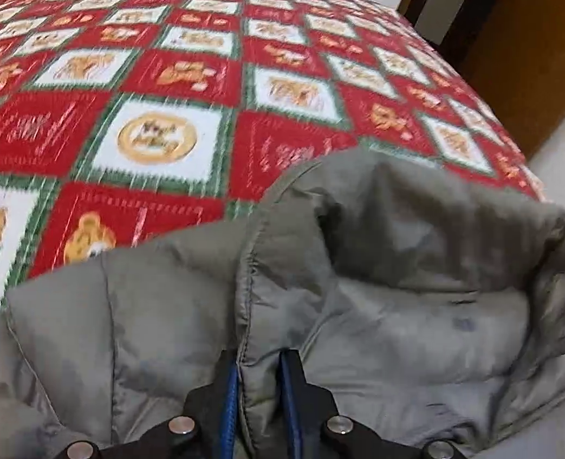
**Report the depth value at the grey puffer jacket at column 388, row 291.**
15.9 centimeters.

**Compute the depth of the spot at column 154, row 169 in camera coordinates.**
17.5 centimeters.

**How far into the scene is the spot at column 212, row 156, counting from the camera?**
19.2 centimeters.

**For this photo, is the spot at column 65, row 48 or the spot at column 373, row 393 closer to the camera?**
The spot at column 373, row 393.

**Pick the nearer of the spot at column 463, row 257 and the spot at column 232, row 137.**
The spot at column 463, row 257.

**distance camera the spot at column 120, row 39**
27.5 centimeters.

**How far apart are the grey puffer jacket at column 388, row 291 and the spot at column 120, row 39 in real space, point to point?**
33.5 centimeters.

